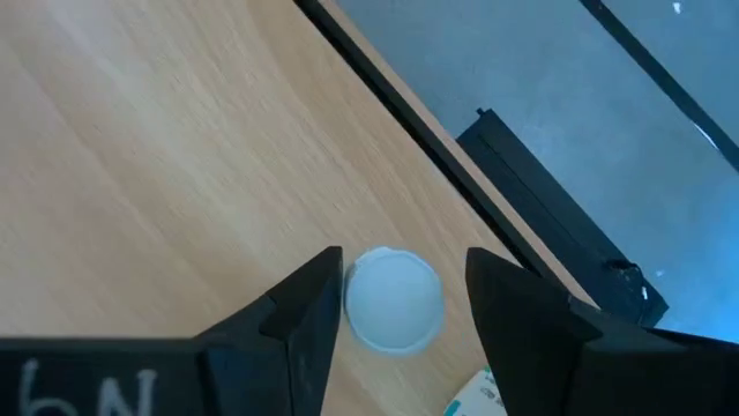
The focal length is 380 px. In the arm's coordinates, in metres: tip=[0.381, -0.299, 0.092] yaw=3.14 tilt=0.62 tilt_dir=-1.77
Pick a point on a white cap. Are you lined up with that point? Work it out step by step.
White cap: pixel (394, 297)
Where the gripper would land if lowered vertically: (405, 269)
Offset right in the image ≈ -0.006 m
Offset up in the image ≈ -0.008 m
Image right, in the arm's axes = (cos(yaw), sin(yaw)) = (cos(3.14), sin(3.14)) = (-1.000, 0.002)
Image up, in the arm's axes = (-sin(yaw), cos(yaw)) = (-0.002, -1.000)
Move = offset right × image right + offset up × image up = -0.006 × (-1.000, 0.002) + (-0.008) × (-0.002, -1.000) = (0.006, 0.008) m
New position = tip + move = (0.381, -0.299) + (0.006, 0.008) = (0.387, -0.291) m
Distance to move = √(0.006² + 0.008²) = 0.010 m
Lined up (within 0.02 m)? 0.010 < 0.02, so yes
